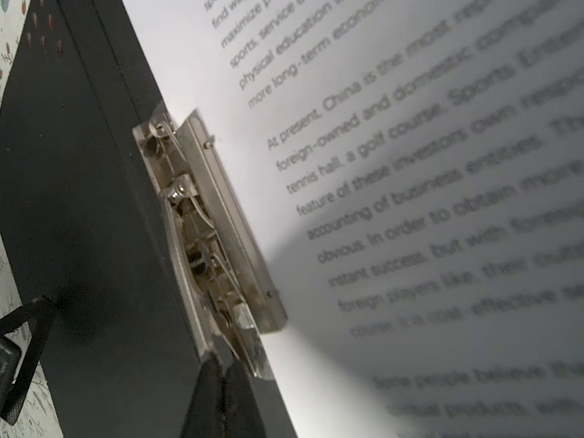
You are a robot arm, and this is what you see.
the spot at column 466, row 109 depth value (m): 0.073
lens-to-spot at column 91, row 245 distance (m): 0.171
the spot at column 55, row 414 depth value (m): 0.280
